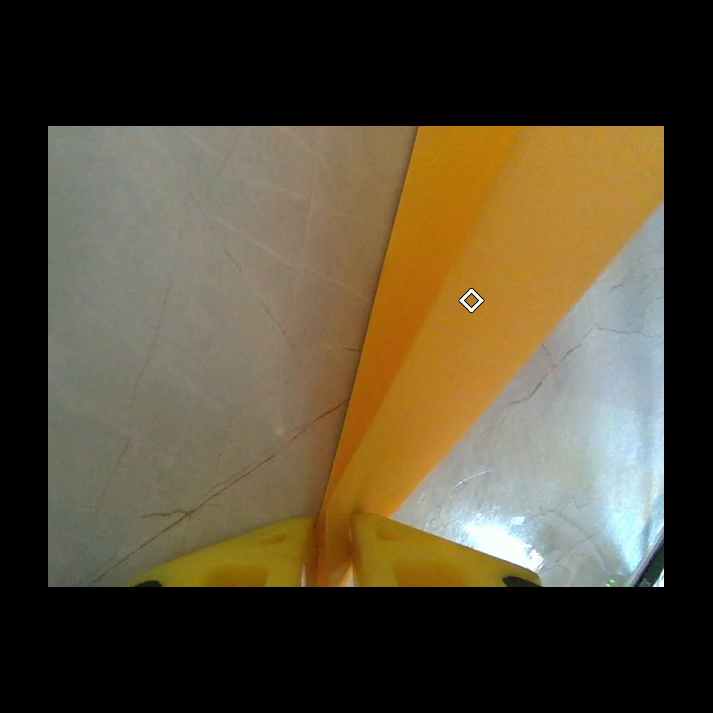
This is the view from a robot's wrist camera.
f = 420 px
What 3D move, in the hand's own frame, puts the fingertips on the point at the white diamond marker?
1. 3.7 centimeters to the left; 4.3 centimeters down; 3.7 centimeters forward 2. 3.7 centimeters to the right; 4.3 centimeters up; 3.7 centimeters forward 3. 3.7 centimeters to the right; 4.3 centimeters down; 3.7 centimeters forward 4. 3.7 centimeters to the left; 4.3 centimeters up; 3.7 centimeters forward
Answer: 2.
